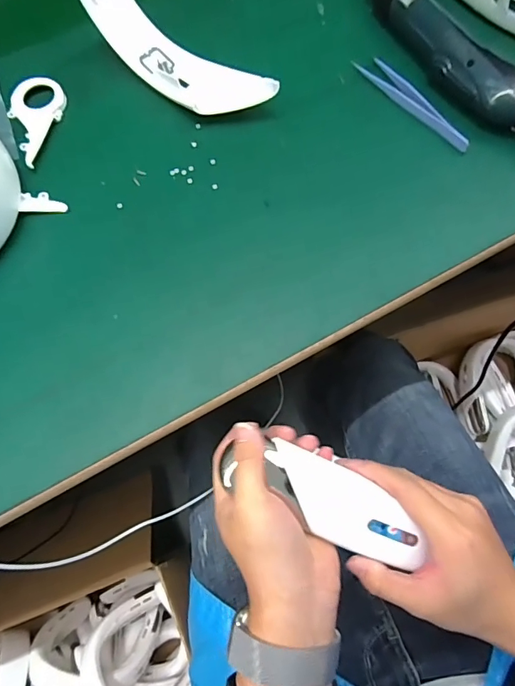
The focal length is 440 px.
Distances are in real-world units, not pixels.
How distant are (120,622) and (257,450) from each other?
594 millimetres

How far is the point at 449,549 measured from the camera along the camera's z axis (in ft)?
0.921

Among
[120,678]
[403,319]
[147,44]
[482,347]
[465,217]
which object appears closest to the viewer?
[465,217]

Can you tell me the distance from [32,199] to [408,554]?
39.7 centimetres

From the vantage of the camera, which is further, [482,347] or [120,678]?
[482,347]

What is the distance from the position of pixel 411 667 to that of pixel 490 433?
0.735 meters

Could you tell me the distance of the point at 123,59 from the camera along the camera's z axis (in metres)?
0.410

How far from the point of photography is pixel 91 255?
1.179 ft

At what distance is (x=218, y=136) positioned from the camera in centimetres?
38.8

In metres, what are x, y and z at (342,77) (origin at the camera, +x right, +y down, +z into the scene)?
(0.076, -0.233, 0.400)

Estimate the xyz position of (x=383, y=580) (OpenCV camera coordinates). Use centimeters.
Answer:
(8.6, 16.2, 29.2)

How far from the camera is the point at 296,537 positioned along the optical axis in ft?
0.934

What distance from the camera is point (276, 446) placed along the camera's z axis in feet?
1.042

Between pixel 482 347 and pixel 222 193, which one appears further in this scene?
pixel 482 347

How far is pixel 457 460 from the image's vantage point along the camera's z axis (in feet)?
1.530

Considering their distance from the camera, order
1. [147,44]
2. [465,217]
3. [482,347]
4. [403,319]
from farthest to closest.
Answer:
[403,319]
[482,347]
[147,44]
[465,217]

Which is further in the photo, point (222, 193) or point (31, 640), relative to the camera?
point (31, 640)

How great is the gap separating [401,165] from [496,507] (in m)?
0.344

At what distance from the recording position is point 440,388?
1057 millimetres

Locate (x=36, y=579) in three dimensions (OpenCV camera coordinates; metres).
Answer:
(-0.332, 0.357, 0.667)

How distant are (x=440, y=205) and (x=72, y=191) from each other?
300 mm

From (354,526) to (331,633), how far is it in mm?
68

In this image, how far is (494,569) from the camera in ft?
0.942
